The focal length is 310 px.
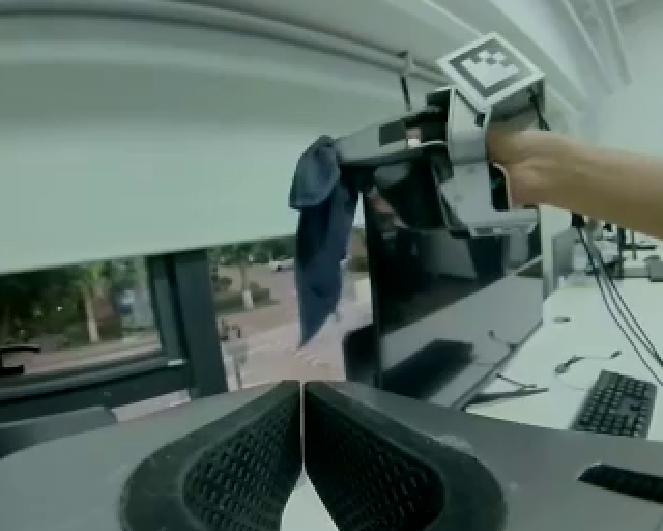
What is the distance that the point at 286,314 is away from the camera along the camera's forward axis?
2.875 feet

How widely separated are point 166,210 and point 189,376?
0.383 metres

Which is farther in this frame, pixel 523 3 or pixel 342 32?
pixel 523 3

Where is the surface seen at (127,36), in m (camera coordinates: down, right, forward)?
(-0.514, -0.455, 0.508)

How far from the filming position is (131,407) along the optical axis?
0.608m

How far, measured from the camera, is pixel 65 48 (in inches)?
16.89

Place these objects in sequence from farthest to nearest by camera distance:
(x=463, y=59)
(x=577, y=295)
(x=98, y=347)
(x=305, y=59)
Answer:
(x=577, y=295)
(x=305, y=59)
(x=98, y=347)
(x=463, y=59)

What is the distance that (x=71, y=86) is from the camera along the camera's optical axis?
17.75 inches

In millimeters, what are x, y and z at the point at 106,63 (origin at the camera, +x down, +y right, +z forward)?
(-430, -480, 490)

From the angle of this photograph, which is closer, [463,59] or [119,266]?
[463,59]

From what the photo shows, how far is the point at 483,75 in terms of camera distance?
21.5 cm

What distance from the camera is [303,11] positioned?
0.712 meters

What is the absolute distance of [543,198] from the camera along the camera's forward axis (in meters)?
0.239

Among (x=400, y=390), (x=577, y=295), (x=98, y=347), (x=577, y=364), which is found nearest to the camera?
(x=400, y=390)

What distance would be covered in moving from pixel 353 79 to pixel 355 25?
0.571ft

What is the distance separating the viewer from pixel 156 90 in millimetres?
564

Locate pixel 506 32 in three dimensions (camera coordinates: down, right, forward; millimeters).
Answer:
(-1112, 899, 1215)

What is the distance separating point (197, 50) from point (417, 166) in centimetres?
67.9

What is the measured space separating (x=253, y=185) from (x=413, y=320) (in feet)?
1.636

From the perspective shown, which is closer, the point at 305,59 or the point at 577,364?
the point at 577,364

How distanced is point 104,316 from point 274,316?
0.432 m

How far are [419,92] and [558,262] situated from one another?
961 millimetres

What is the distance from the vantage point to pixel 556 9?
3.369 feet
